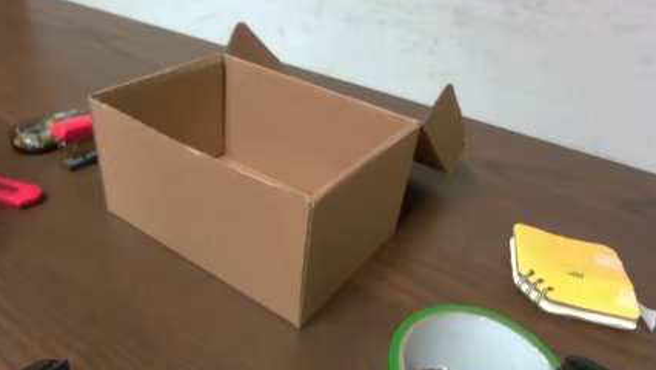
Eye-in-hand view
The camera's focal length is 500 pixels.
Estimate the camera's range to the surface at [485, 353]. I need it in mm.
Answer:
Approximately 282 mm
checking depth order, the surface at [70, 65] or the surface at [371, 270] nearer the camera?
Answer:
The surface at [371, 270]
At what distance from the camera does the surface at [542, 168] appear (mm)?
Answer:
Approximately 532 mm
The surface at [413, 47] — depth (mm)?
Answer:
Approximately 618 mm
Find the distance between the surface at [248, 302] and the camera. I need it in mm.
Answer:
Approximately 326 mm
Under 670 mm from the camera, the surface at [327, 176]? Write 1 for yes and 0 for no.
Answer:
1
how far apart the surface at [485, 353] and the surface at [327, 176]
I need it in mm.
Answer:
Approximately 196 mm
